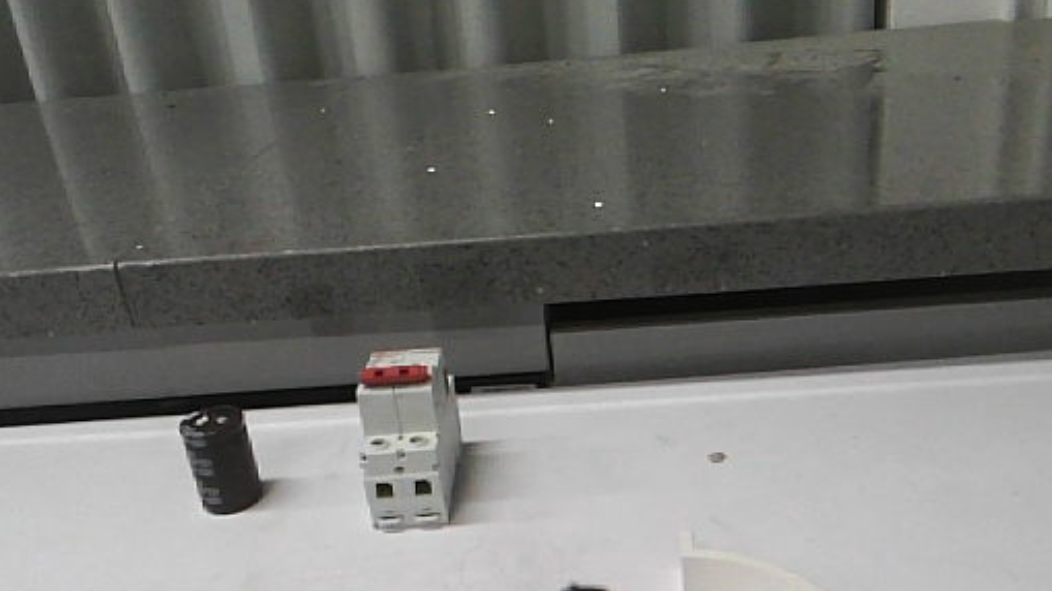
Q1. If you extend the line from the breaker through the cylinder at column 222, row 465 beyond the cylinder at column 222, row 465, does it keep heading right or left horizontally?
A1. left

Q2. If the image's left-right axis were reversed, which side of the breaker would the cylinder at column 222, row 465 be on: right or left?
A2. right

